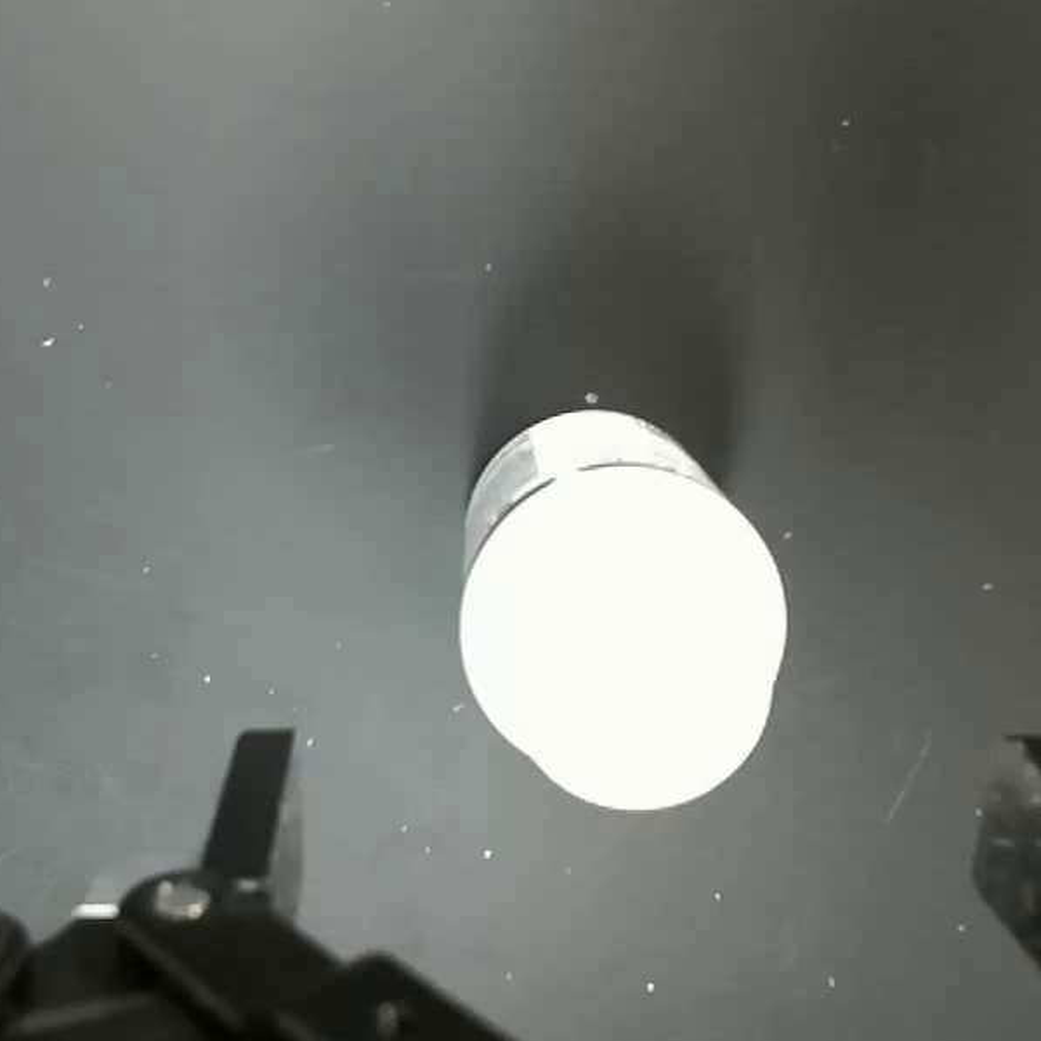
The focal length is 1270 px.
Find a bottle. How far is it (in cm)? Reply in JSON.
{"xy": [623, 608], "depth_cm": 20.9}
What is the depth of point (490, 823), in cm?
31.8
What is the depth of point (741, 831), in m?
0.32
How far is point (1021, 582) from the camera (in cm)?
29.2
